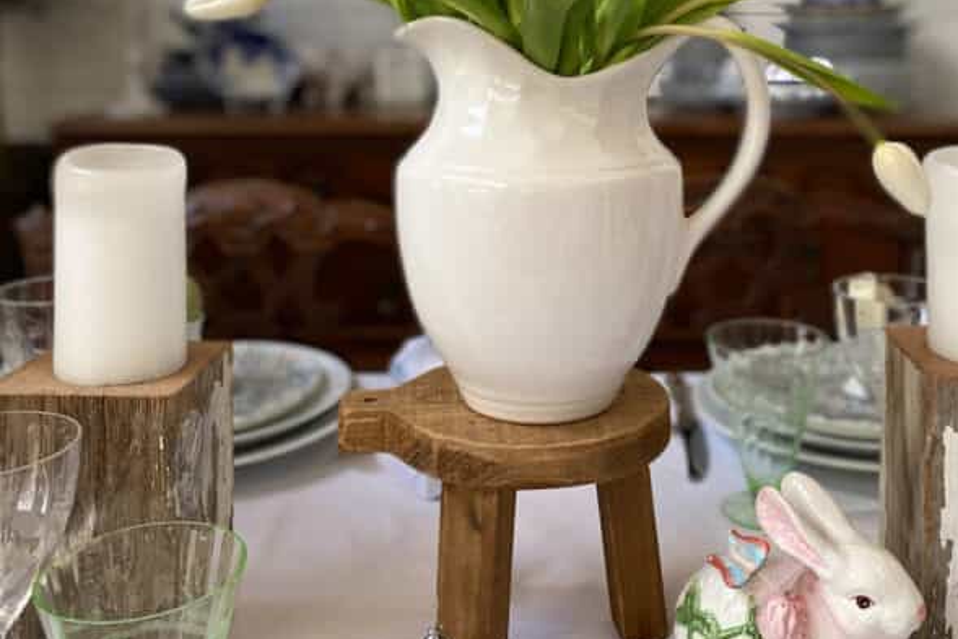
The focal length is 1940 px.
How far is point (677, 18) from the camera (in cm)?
118.6
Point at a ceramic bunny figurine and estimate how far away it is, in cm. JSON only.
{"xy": [796, 623], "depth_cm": 111.4}
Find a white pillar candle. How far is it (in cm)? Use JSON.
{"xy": [119, 264], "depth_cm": 119.7}
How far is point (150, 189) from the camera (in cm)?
120.2
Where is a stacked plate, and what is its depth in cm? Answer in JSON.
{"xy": [825, 417], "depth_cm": 149.1}
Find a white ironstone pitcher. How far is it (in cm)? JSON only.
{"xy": [548, 220], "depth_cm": 114.8}
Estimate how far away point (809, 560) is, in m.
1.120
